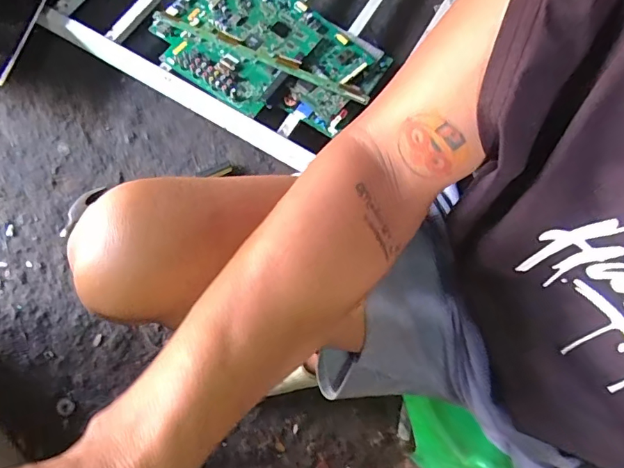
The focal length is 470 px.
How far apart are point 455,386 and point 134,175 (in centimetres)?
60.7

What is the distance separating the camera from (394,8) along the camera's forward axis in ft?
3.262

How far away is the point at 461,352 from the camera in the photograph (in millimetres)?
439

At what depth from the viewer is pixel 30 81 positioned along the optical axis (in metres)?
0.799

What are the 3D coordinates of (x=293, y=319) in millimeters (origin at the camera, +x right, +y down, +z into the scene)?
(-11, 47, 260)

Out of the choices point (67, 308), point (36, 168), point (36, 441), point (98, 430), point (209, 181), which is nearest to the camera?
point (98, 430)

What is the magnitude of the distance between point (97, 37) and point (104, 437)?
0.765m

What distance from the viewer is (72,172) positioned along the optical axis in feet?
2.523

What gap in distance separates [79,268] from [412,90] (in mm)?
238

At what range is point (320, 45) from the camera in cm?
82.6

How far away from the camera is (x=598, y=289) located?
1.030 ft

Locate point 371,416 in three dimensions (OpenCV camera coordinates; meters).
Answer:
(0.085, 0.273, 0.711)

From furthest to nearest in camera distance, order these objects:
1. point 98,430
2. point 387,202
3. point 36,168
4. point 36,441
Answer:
point 36,168, point 36,441, point 387,202, point 98,430

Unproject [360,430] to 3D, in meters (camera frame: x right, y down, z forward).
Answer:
(0.067, 0.289, 0.699)

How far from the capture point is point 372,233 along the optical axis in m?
0.295

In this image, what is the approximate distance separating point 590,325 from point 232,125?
2.013 ft

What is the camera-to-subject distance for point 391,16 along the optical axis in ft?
3.234

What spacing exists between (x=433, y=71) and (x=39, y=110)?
0.773 metres

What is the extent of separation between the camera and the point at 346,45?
839mm

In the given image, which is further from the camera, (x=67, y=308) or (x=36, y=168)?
(x=36, y=168)

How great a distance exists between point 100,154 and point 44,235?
0.169 m

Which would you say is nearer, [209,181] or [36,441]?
[209,181]

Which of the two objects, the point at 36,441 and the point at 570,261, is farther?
the point at 36,441
